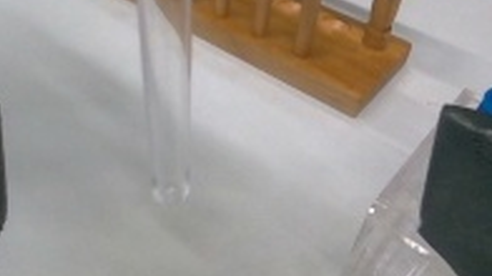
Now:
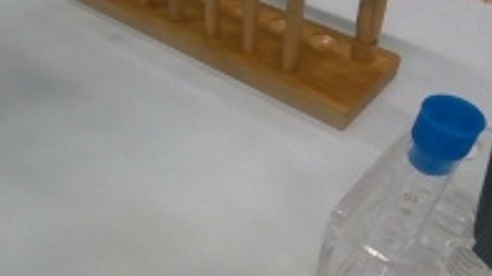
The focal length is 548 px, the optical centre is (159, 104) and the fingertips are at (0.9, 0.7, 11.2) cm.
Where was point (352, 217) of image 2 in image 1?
[391, 209]
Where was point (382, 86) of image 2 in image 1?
[393, 74]
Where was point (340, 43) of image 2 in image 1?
[351, 29]
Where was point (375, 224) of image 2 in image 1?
[412, 217]
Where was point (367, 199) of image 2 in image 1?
[405, 192]
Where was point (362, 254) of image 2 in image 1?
[394, 246]
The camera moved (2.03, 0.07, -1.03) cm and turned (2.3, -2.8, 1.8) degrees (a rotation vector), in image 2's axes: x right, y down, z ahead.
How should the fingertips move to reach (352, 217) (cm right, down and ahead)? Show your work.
Match in image 1: (391, 209)
Lens distortion: small
Without the rotation = (391, 209) rotated by (-2.3, 2.8, -1.8) degrees = (429, 227)
Shift in x = 429 - 352 = 77 px
Pixels from centre = 429 - 159 = 270 px
Depth = (focal length × move right - pixels from centre × move ahead) / shift = (548 × 2.03 - 270 × (-1.03)) / 77 = (1112.44 - (-278.1)) / 77 = 1390.54 / 77 = 18.1 cm
Right of the camera = (x - centre x) × depth / focal length = (352 - 159) × 18.1 / 548 = 6.4 cm
Down from the camera = (y - centre y) × depth / focal length = (217 - 104) × 18.1 / 548 = 3.7 cm
From the fingertips = (right, down, depth) - fingertips = (6.4, 3.7, 18.1) - (0.9, 0.7, 11.2) = (5.5, 3.0, 6.9) cm
Between the fingers? no
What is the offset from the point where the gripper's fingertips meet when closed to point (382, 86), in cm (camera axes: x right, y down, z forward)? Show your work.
Match in image 1: (393, 74)
Lens distortion: small
Without the rotation = (393, 74) rotated by (-2.3, 2.8, -1.8) degrees = (424, 88)
Shift in x = 424 - 382 = 42 px
Pixels from centre = 424 - 159 = 265 px
Depth = (focal length × move right - pixels from centre × move ahead) / shift = (548 × 2.03 - 265 × (-1.03)) / 42 = (1112.44 - (-272.95)) / 42 = 1385.39 / 42 = 33.0 cm
Right of the camera = (x - centre x) × depth / focal length = (382 - 159) × 33.0 / 548 = 13.4 cm
Down from the camera = (y - centre y) × depth / focal length = (86 - 104) × 33.0 / 548 = -1.1 cm
From the fingertips = (right, down, depth) - fingertips = (13.4, -1.1, 33.0) - (0.9, 0.7, 11.2) = (12.5, -1.8, 21.8) cm
Between the fingers? no
